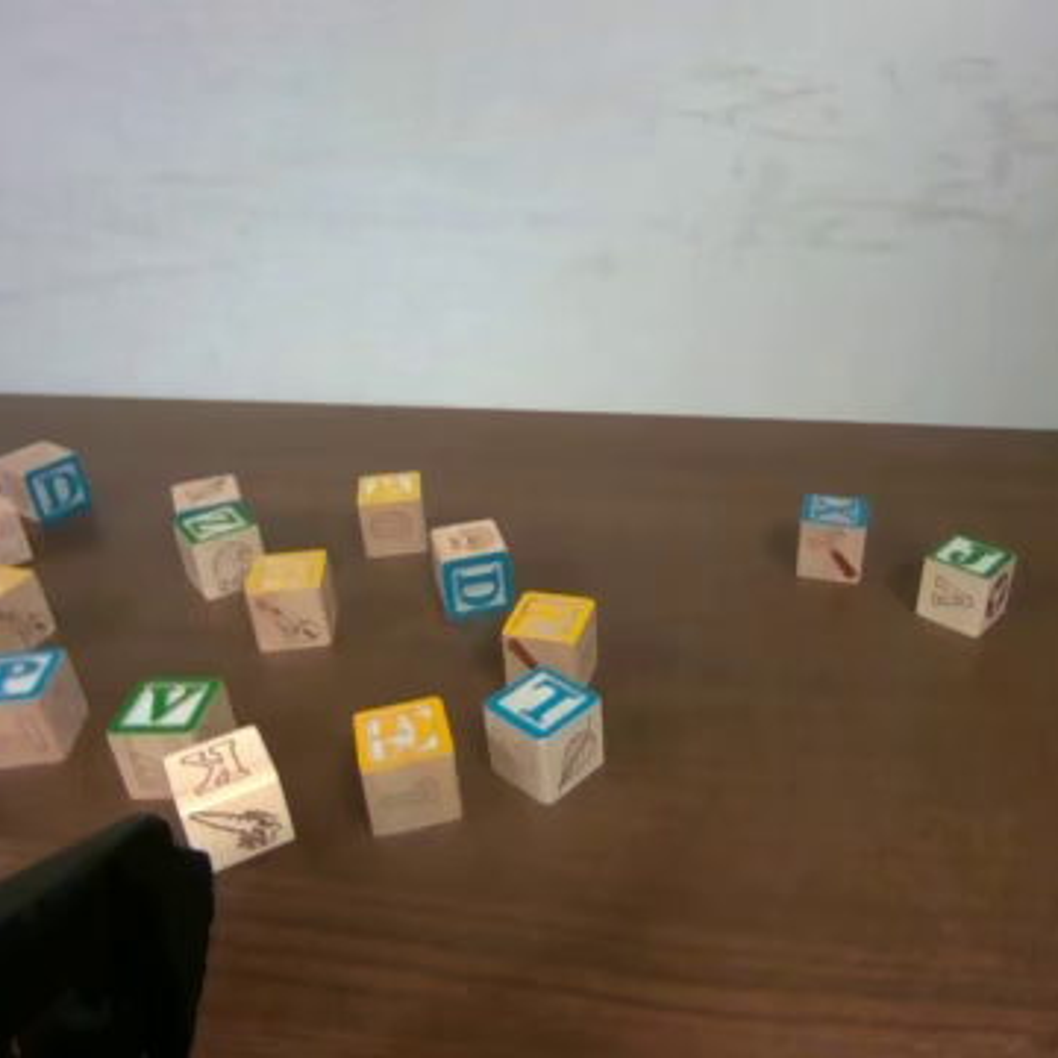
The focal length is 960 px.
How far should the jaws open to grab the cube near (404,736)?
2.9 cm
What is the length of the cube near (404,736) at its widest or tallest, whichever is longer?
4.1 cm
